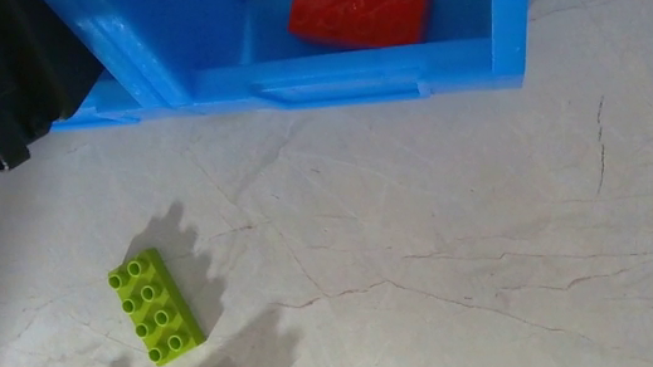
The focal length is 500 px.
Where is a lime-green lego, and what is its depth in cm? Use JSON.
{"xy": [165, 324], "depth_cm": 27.8}
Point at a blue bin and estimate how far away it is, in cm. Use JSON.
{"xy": [179, 5], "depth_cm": 20.5}
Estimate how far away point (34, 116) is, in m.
0.178
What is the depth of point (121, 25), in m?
0.178
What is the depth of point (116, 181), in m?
0.293
